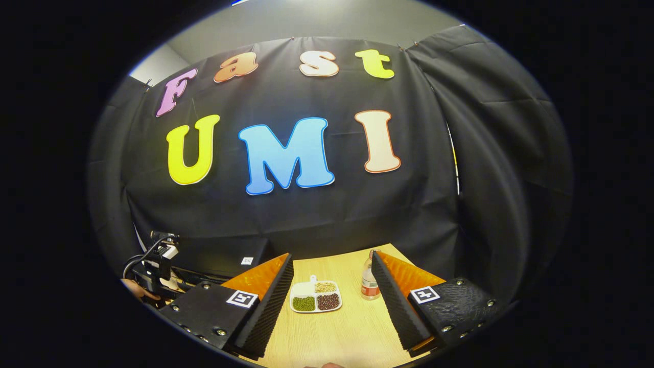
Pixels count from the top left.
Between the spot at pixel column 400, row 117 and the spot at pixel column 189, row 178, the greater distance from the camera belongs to the spot at pixel column 400, row 117.
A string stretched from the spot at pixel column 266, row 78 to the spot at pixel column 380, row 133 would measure 538 mm.
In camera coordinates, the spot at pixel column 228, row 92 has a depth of 459 mm.
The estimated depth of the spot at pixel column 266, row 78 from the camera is 482 mm.
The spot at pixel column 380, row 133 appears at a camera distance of 591 mm.
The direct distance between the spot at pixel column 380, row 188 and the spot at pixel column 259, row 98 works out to 626 mm.
